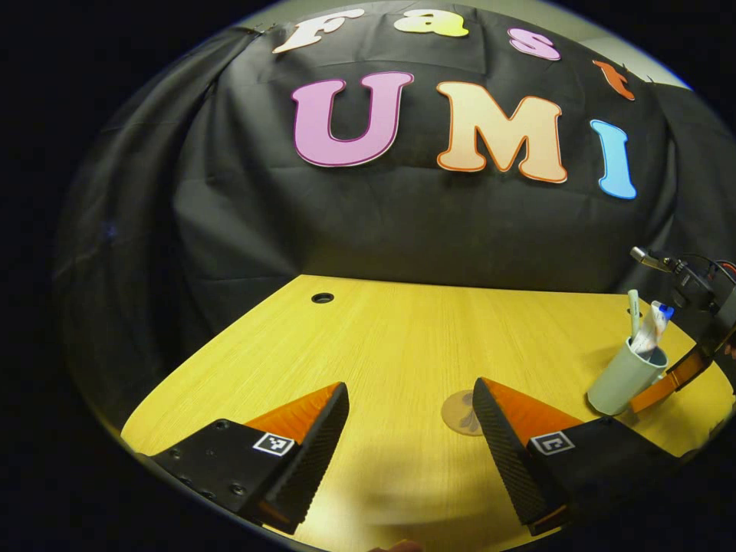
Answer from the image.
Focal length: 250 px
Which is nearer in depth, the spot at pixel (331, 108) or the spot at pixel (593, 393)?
The spot at pixel (593, 393).

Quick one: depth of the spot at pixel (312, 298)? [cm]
57.6 centimeters.

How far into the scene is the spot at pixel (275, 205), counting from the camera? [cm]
60.9 centimeters.

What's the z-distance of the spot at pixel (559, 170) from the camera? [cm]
42.1 centimeters.

